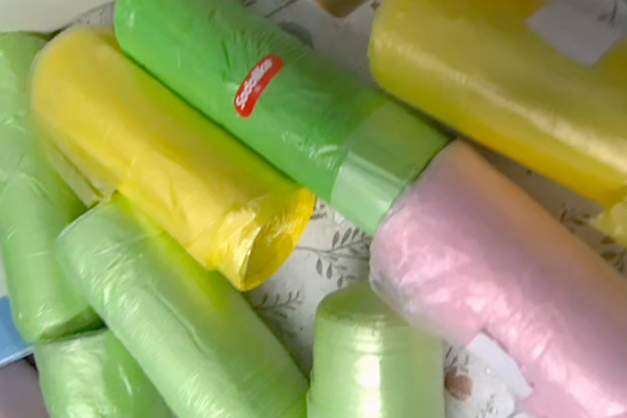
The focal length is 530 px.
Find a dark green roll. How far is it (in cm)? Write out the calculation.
Pixel: (197, 42)
Opposite edges: (225, 130), (294, 36)
Apparent span = sqrt((294 - 225)^2 + (130 - 36)^2) = 117 px
True span ≈ 4.4 cm
Depth = focal length * true span / apparent span = 530 * 4.4 / 117 = 19.9 cm
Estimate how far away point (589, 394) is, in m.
0.16
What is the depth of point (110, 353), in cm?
24.1
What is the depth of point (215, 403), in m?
0.21
